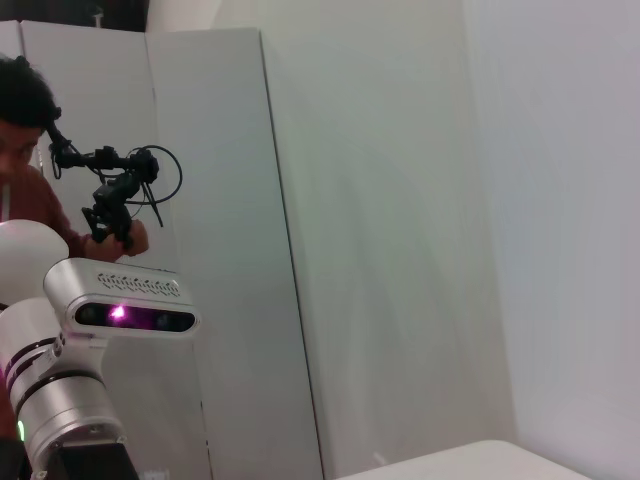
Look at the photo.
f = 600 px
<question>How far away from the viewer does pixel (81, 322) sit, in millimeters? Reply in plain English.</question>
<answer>Along the camera's viewing axis, pixel (81, 322) is 390 mm out.</answer>
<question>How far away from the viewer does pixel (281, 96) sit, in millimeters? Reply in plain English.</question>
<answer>Along the camera's viewing axis, pixel (281, 96) is 1966 mm out.</answer>
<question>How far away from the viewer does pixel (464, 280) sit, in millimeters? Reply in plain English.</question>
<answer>Along the camera's viewing axis, pixel (464, 280) is 1179 mm out.</answer>
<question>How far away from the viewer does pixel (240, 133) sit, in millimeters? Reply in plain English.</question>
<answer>Along the camera's viewing axis, pixel (240, 133) is 2030 mm out.</answer>
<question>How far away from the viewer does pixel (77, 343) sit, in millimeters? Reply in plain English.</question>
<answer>Along the camera's viewing axis, pixel (77, 343) is 425 mm out.</answer>
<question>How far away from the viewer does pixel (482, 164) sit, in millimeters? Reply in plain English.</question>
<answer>Along the camera's viewing axis, pixel (482, 164) is 753 mm out.</answer>
